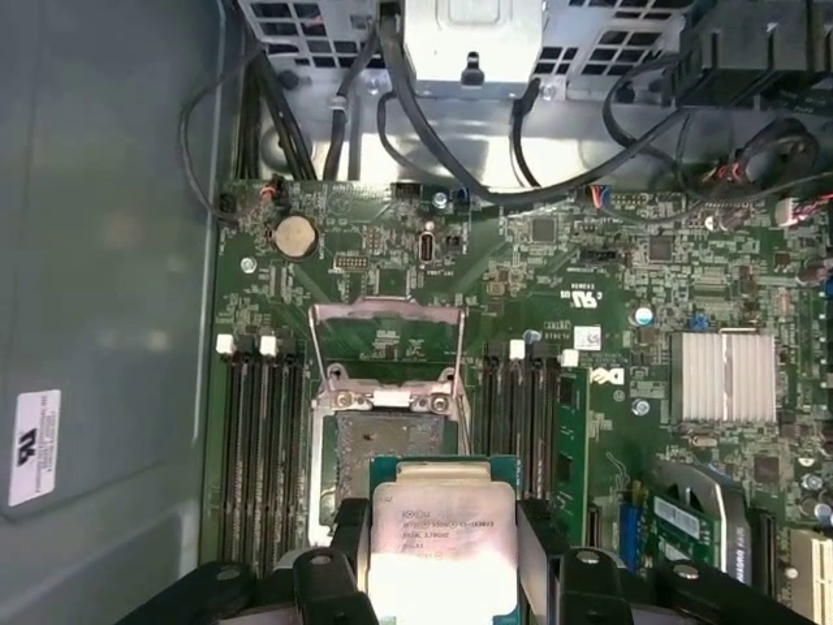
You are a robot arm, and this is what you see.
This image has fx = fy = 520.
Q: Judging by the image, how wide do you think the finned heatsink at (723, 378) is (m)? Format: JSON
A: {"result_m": 0.047}
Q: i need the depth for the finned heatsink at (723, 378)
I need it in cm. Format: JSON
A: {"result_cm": 23.8}
